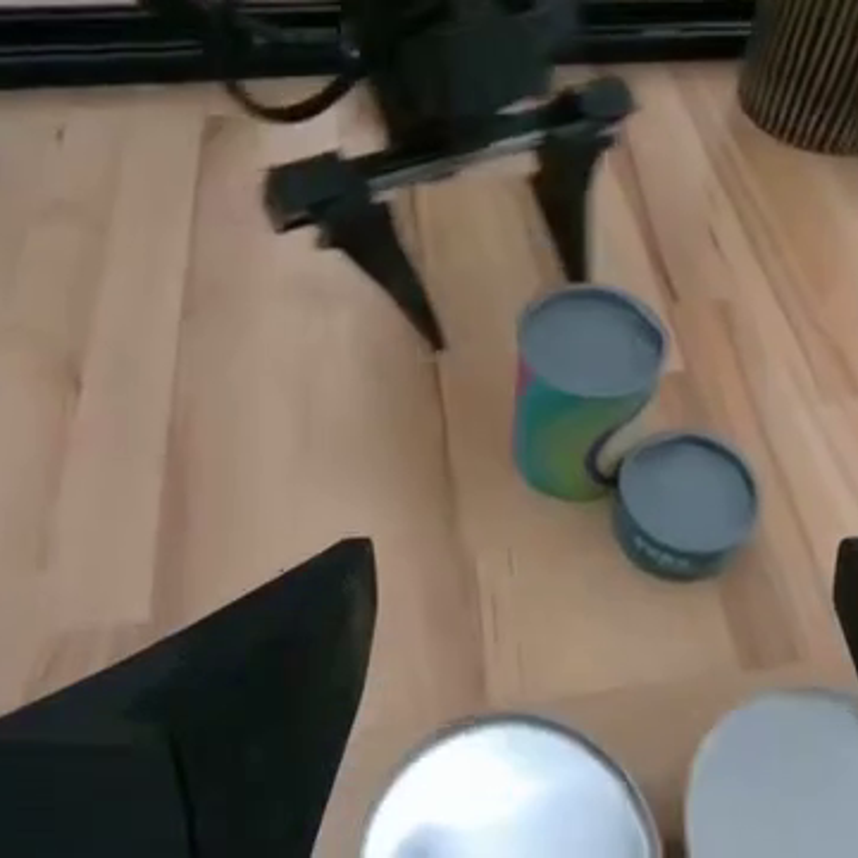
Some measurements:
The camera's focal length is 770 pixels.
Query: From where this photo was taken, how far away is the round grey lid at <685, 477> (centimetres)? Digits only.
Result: 35.9
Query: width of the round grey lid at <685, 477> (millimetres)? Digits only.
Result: 63
